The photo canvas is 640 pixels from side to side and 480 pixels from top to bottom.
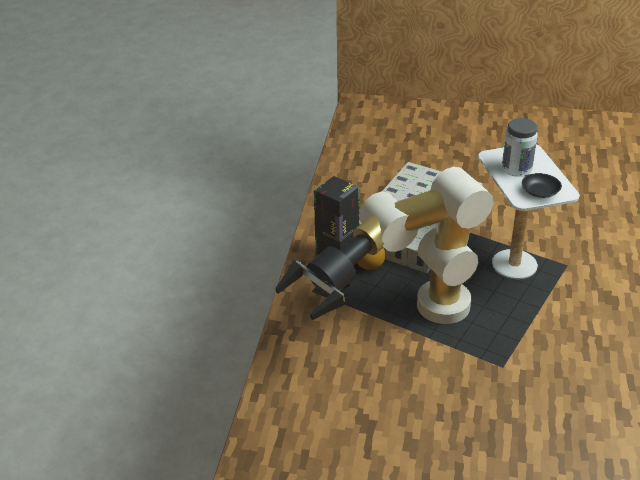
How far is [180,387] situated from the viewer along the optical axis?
8.539 feet

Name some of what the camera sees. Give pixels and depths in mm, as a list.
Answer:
- bowl [541,185]: 1855 mm

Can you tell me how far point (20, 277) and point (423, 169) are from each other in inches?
58.28

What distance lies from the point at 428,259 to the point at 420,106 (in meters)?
0.881

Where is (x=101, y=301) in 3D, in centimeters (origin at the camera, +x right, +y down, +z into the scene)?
(-69.7, 19.6, 290.0)

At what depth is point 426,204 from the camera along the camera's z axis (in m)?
1.774

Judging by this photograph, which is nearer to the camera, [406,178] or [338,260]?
[338,260]

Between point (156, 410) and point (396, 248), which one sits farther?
point (156, 410)

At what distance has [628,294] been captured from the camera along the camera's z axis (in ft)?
6.446

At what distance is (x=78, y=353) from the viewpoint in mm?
2720

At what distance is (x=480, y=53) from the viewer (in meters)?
2.533

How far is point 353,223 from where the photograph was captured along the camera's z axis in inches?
78.98

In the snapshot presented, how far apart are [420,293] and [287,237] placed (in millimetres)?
1259

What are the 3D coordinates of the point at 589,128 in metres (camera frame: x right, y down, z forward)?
(0.741, -0.306, 2.501)

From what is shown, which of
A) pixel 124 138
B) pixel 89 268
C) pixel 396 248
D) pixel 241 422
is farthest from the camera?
pixel 124 138

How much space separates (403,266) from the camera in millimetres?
2055

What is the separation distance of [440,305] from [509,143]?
362 mm

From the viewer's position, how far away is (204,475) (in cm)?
235.9
